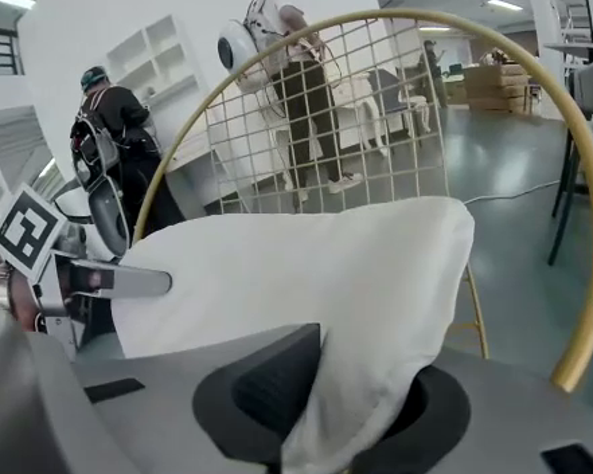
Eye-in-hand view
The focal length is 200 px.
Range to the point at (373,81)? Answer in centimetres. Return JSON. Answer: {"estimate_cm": 154.7}
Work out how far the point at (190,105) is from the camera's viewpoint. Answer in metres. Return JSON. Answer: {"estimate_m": 1.611}
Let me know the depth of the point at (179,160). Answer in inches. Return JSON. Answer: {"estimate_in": 55.0}
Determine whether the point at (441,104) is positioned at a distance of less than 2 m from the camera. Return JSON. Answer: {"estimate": false}
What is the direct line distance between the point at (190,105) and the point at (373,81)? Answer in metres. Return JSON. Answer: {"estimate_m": 1.709}
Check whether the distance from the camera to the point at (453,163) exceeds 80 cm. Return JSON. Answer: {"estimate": true}
